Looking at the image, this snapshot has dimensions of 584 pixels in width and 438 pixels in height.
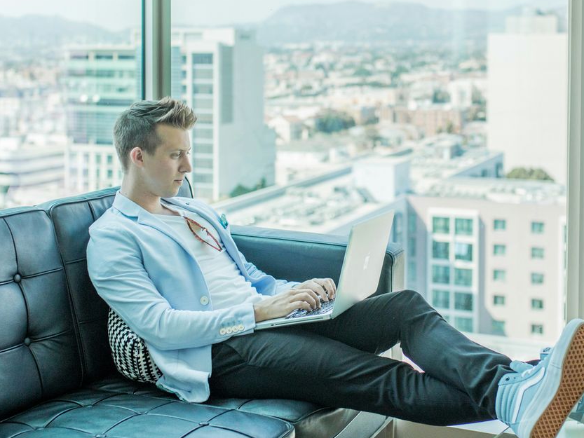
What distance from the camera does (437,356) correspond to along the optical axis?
2.03 m

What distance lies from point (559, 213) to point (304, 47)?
3.53 ft

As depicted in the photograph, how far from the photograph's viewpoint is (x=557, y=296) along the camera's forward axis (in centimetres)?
268

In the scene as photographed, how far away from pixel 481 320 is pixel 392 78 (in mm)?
890

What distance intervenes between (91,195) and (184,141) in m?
0.34

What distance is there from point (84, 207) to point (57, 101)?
0.56 m

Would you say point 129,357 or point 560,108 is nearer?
point 129,357

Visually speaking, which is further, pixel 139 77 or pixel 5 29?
pixel 139 77

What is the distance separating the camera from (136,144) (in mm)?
2331

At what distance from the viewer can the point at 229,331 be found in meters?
2.12

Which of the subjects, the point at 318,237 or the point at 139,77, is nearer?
the point at 318,237

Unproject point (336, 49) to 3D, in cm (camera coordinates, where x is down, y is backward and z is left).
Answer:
(-61, -292, -16)

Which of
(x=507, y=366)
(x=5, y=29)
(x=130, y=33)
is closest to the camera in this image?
(x=507, y=366)

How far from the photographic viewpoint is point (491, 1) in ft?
8.70

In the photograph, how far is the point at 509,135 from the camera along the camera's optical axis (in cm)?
269

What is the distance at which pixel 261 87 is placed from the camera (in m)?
3.06

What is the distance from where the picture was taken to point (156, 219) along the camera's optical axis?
232cm

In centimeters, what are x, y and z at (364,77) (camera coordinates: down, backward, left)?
(-50, -288, -26)

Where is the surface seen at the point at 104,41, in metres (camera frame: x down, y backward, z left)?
(-0.64, -2.95, 0.67)

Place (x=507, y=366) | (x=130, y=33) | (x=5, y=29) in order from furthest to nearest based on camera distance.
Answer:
1. (x=130, y=33)
2. (x=5, y=29)
3. (x=507, y=366)

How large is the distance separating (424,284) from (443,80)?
71cm

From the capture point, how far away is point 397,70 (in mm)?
2825

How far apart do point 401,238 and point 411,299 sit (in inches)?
25.7
